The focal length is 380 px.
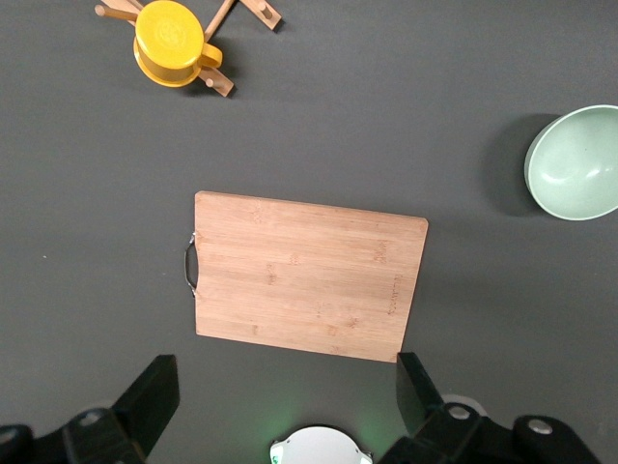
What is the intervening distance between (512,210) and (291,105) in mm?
332

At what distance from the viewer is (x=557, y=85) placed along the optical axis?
45.7 cm

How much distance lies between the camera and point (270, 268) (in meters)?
0.557

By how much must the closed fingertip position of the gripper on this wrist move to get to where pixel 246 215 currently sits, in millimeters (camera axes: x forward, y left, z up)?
(369, 82, 92)

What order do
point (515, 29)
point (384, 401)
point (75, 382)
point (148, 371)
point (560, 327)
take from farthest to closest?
point (75, 382)
point (384, 401)
point (560, 327)
point (515, 29)
point (148, 371)

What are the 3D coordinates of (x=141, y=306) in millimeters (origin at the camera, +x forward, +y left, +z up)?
(612, 280, -116)

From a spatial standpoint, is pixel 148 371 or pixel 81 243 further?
pixel 81 243

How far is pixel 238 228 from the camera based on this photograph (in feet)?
1.774

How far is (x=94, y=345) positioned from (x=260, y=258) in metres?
0.354

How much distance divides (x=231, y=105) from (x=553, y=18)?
0.404 m

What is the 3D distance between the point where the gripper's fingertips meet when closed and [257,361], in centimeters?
49.2

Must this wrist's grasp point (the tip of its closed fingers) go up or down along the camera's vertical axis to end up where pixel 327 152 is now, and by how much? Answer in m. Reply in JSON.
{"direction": "up", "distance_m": 0.176}

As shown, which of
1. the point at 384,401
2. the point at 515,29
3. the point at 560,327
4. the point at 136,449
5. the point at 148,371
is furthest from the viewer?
the point at 384,401

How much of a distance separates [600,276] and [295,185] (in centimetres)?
45.4

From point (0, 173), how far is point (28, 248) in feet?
0.397

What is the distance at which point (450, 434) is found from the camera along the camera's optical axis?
0.312ft

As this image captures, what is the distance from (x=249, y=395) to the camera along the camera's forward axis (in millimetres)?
652

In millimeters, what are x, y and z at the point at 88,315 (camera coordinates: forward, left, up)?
(626, 377, -134)

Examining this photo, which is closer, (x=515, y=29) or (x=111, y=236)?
(x=515, y=29)

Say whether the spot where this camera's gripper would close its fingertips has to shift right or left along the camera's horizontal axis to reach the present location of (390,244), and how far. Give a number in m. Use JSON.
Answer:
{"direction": "right", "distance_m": 0.121}

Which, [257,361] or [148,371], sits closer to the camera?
[148,371]

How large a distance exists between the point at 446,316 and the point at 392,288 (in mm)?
101

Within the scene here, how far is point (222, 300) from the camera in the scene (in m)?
0.584

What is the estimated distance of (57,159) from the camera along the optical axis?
1.774 feet

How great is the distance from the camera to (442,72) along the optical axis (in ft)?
1.519

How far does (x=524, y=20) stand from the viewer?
0.438m

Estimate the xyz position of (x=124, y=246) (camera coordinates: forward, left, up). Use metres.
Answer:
(0.578, 0.292, -0.017)
